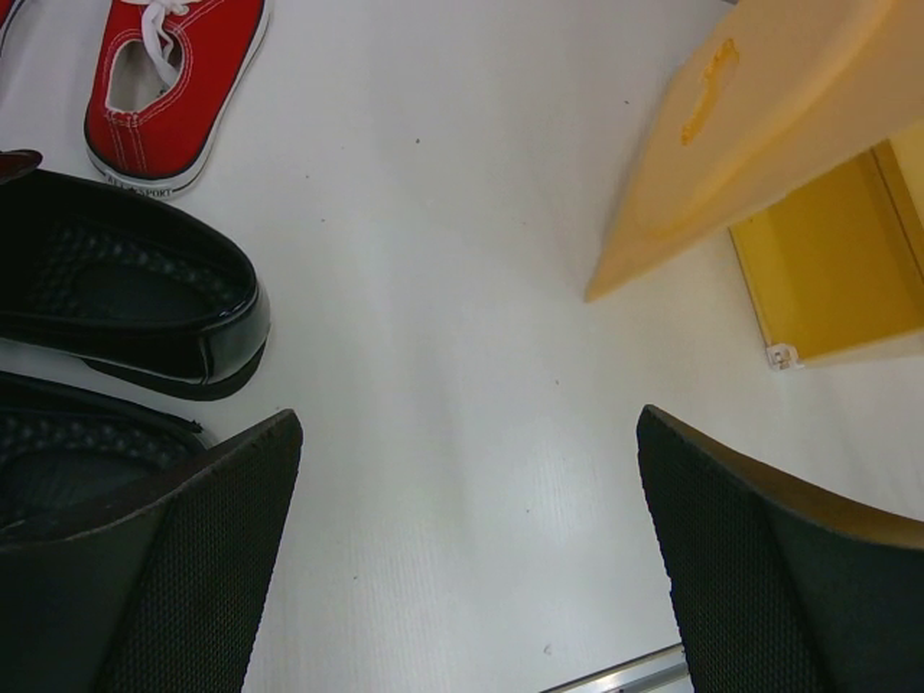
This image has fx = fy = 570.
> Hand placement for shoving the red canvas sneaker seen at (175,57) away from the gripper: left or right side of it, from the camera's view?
right
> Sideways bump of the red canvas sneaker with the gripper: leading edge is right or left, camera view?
left
